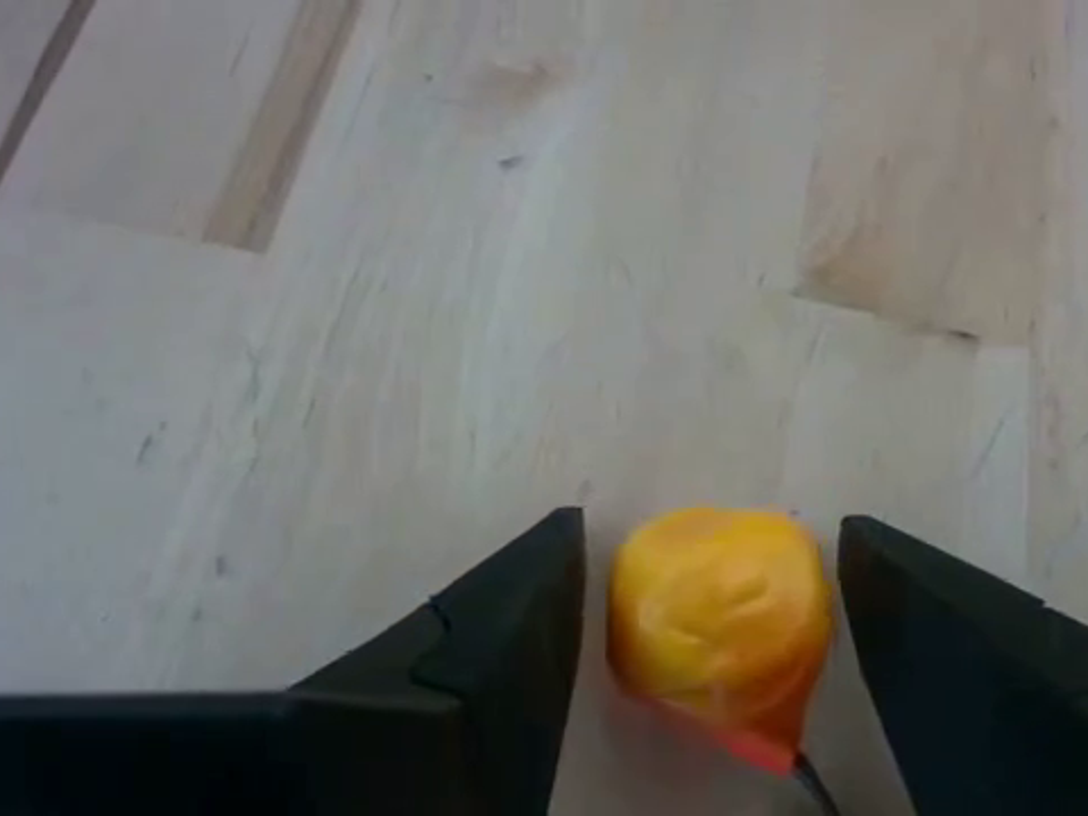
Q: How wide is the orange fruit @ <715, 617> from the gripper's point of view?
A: Probably around 0.028 m.
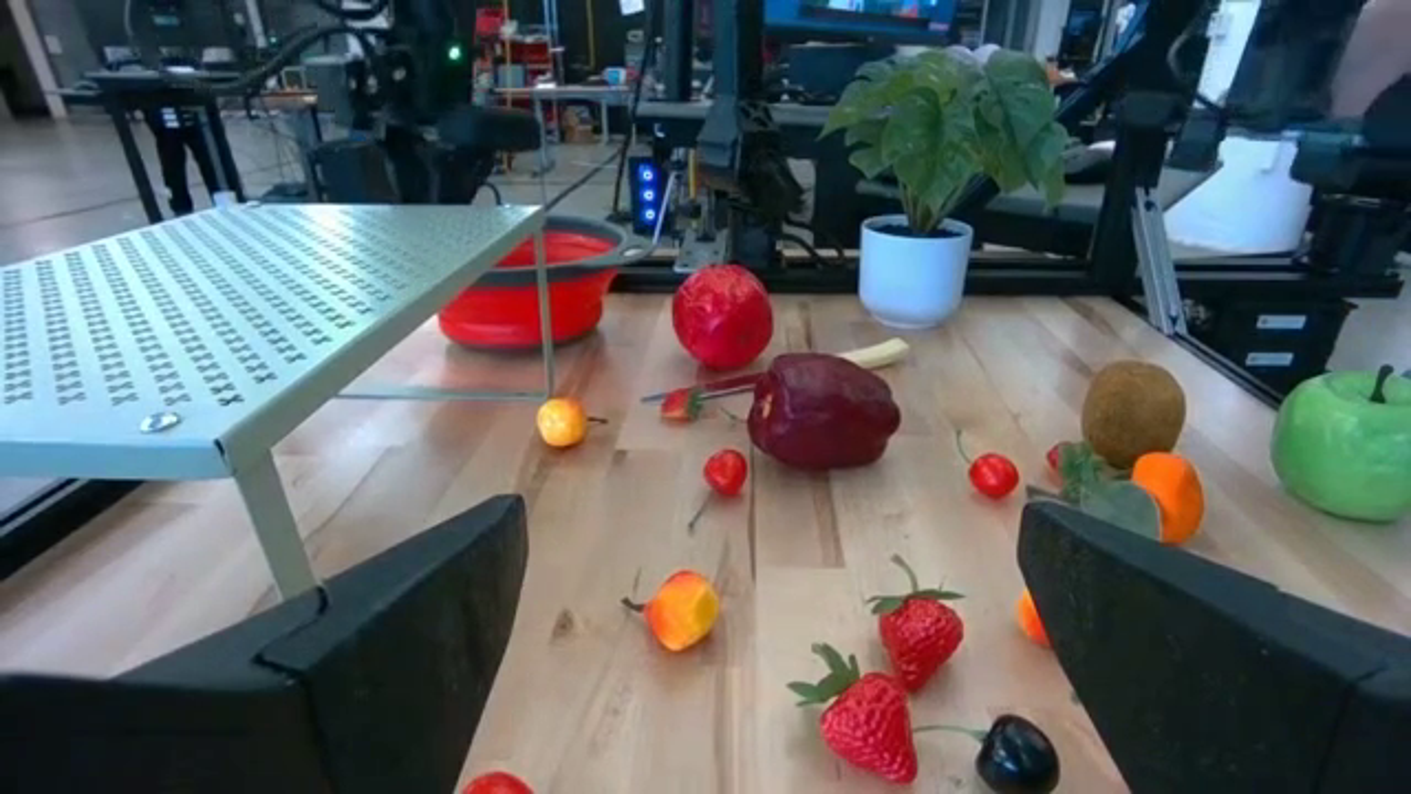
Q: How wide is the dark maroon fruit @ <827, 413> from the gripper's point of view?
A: Probably around 0.088 m.
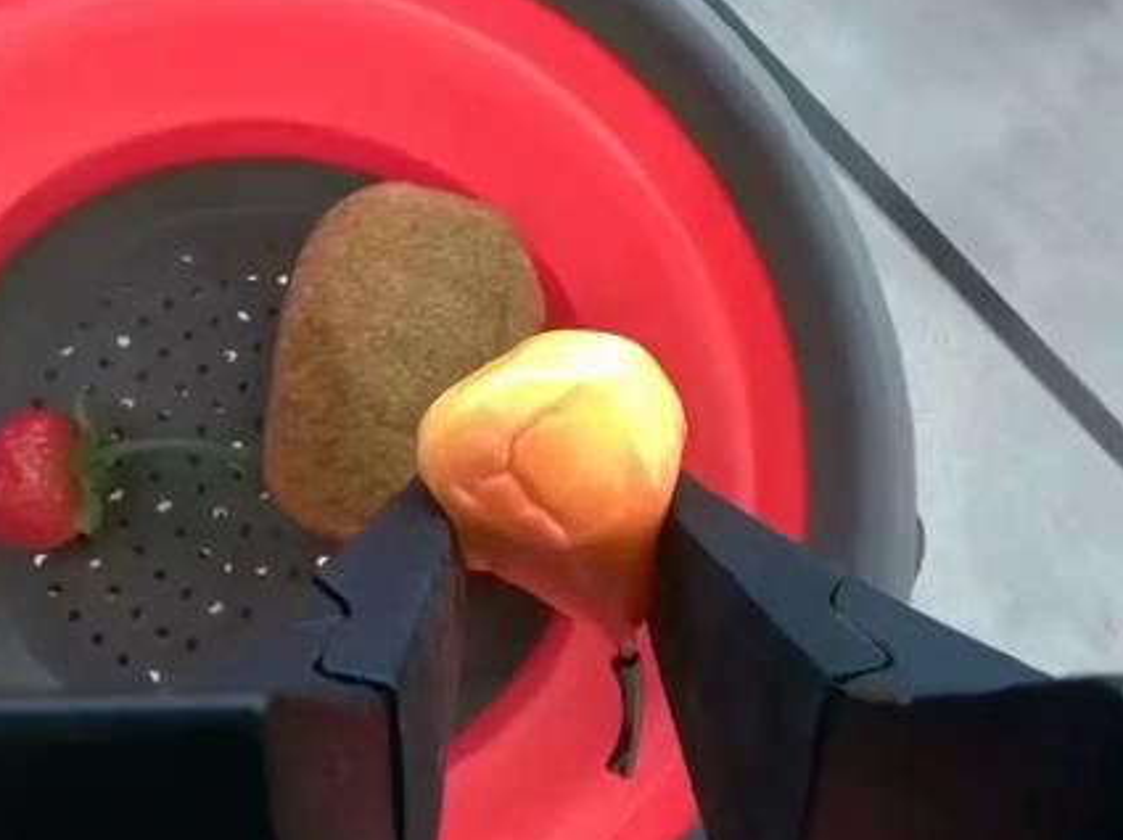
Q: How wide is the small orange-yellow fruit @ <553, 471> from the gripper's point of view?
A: Probably around 0.028 m.
